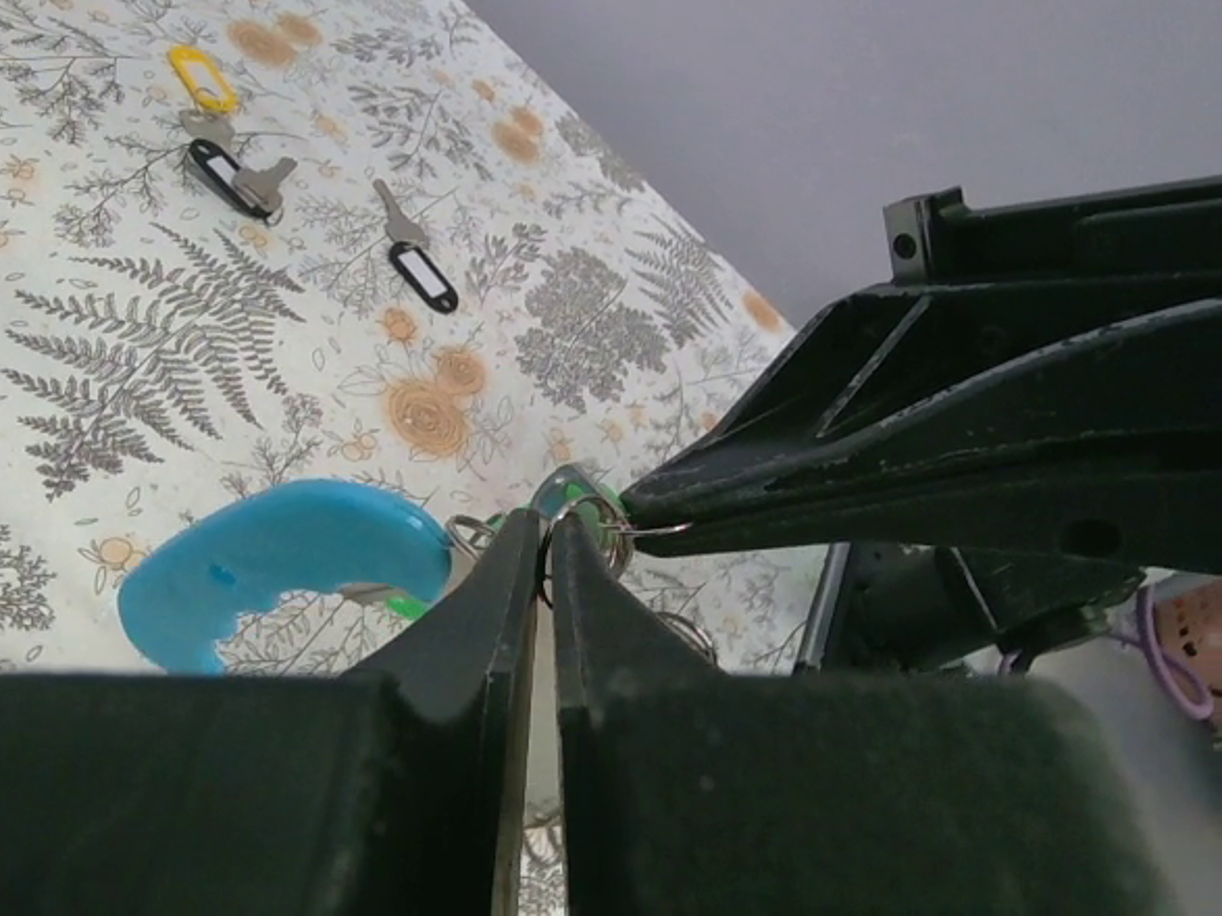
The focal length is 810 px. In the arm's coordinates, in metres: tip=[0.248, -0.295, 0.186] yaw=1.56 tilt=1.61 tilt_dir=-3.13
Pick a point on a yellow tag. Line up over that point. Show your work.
Yellow tag: pixel (196, 71)
Going straight down, the gripper lands at: (242, 792)
Offset right in the image ≈ -0.120 m
Offset up in the image ≈ 0.341 m
Image right, in the arm's axes = (cos(yaw), sin(yaw)) = (cos(1.56), sin(1.56)) = (0.011, 1.000)
Image up, in the arm's axes = (-sin(yaw), cos(yaw)) = (-1.000, 0.011)
Move = offset right × image right + offset up × image up = -0.120 × (0.011, 1.000) + 0.341 × (-1.000, 0.011) = (-0.342, -0.116) m
Target = tip + move = (0.248, -0.295) + (-0.342, -0.116) = (-0.094, -0.411) m
Distance to move = √((-0.342)² + (-0.116)²) = 0.361 m
Lined up to begin with (within 0.02 m)? 0.361 ≥ 0.02, so no
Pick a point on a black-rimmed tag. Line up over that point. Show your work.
Black-rimmed tag: pixel (411, 259)
Going straight down, the gripper lands at: (242, 792)
Offset right in the image ≈ 0.015 m
Offset up in the image ≈ 0.277 m
Image right, in the arm's axes = (cos(yaw), sin(yaw)) = (cos(1.56), sin(1.56)) = (0.011, 1.000)
Image up, in the arm's axes = (-sin(yaw), cos(yaw)) = (-1.000, 0.011)
Move = offset right × image right + offset up × image up = 0.015 × (0.011, 1.000) + 0.277 × (-1.000, 0.011) = (-0.277, 0.018) m
Target = tip + move = (0.248, -0.295) + (-0.277, 0.018) = (-0.029, -0.277) m
Distance to move = √((-0.277)² + 0.018²) = 0.278 m
Lined up to begin with (within 0.02 m)? 0.278 ≥ 0.02, so no
